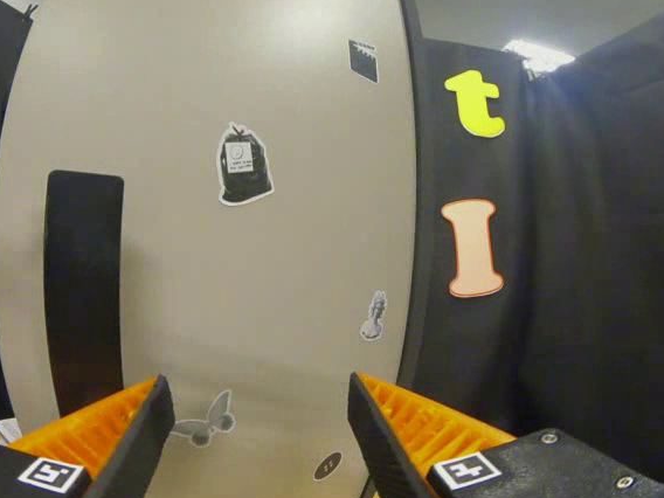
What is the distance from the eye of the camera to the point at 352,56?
10.38 inches

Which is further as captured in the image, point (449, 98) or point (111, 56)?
point (449, 98)

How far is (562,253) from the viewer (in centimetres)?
82.8

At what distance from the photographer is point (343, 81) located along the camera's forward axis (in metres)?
0.255

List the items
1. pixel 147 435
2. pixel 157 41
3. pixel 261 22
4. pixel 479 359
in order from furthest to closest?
pixel 479 359, pixel 261 22, pixel 157 41, pixel 147 435

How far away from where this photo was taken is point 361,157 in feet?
0.907

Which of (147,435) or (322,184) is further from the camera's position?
(322,184)

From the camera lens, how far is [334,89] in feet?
0.815

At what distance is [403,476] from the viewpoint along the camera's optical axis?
0.084 meters

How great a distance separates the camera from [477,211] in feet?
2.976

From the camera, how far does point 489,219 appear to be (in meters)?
0.907

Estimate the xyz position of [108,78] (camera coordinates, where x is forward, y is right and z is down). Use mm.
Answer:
(123, -95, -84)

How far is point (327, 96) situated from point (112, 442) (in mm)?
258

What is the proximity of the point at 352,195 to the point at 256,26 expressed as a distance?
0.492ft

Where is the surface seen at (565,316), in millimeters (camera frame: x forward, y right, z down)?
(788, 596, 203)

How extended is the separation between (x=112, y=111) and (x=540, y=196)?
1039mm

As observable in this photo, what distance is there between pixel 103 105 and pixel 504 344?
0.995m
